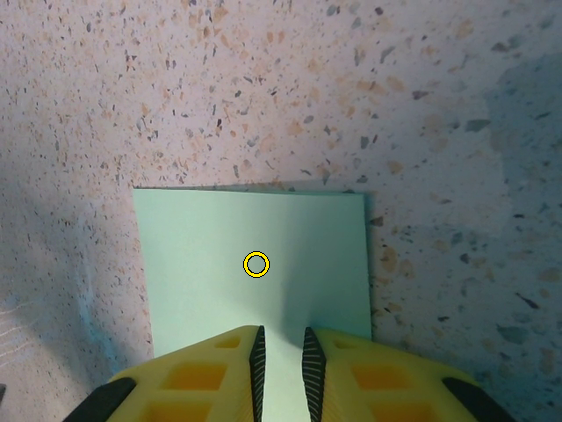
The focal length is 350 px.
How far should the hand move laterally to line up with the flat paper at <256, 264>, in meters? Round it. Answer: left by 0.01 meters
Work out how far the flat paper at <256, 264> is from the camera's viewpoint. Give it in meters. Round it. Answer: 0.10 meters
